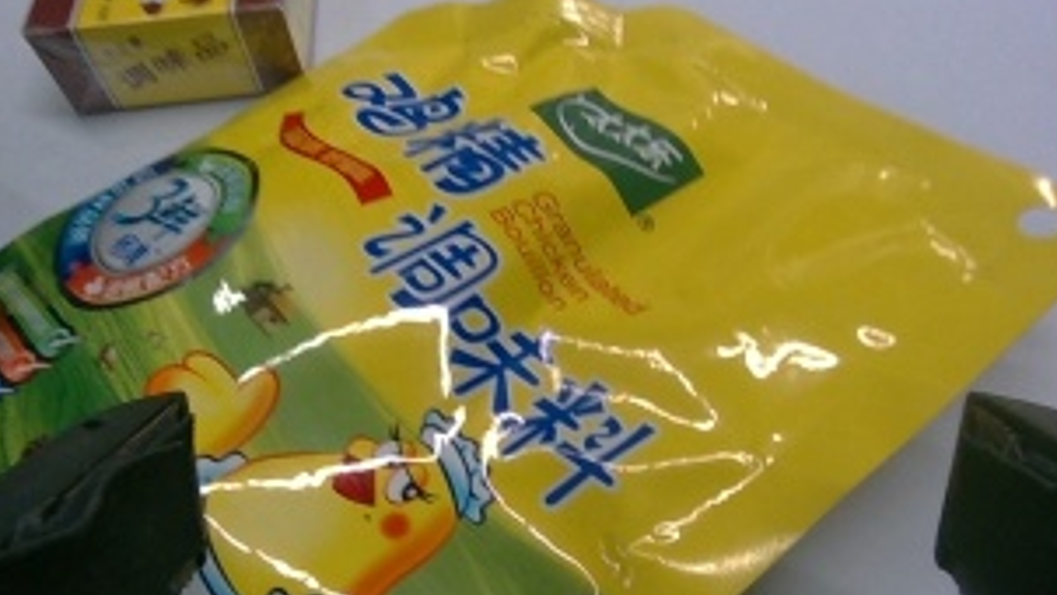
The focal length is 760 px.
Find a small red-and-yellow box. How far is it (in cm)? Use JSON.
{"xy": [173, 15], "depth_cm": 17.1}
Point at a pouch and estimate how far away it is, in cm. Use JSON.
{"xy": [673, 306], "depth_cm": 13.8}
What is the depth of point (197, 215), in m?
0.14
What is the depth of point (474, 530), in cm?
11.5
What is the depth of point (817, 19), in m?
0.19
